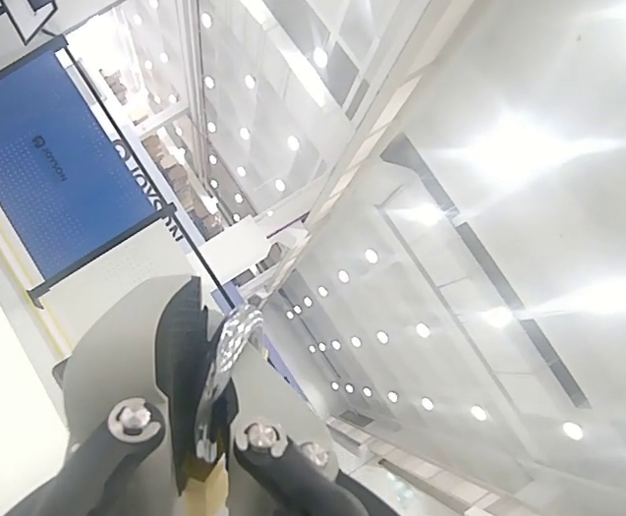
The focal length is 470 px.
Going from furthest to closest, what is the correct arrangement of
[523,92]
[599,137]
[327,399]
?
[327,399] → [523,92] → [599,137]

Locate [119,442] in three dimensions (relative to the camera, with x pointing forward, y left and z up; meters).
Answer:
(0.092, 0.041, -0.040)

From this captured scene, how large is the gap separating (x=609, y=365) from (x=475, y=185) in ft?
6.253

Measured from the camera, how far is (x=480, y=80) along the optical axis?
4.230m

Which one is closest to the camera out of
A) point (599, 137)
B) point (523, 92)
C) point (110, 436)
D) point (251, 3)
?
point (110, 436)

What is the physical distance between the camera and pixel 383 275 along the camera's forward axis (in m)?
6.617

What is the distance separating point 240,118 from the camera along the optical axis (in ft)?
22.701

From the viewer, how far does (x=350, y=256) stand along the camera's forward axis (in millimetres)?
6989

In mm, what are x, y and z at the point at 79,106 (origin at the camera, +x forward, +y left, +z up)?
(2821, 1439, 960)

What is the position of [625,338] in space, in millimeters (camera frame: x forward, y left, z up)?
(4070, -2427, -642)

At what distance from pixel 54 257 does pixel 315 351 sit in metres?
5.996

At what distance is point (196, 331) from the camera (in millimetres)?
141

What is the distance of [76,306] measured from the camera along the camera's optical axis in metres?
2.756

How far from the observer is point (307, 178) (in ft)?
22.026

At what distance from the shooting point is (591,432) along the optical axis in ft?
16.308

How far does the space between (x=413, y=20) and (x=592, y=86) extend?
152.6 centimetres

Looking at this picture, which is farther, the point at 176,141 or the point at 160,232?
the point at 176,141

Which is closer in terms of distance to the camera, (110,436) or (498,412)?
(110,436)

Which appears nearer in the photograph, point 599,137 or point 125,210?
point 125,210

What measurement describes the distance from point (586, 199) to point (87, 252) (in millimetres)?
3442

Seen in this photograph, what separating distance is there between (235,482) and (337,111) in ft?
18.678

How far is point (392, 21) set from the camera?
4436 mm

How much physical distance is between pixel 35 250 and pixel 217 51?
4.636m
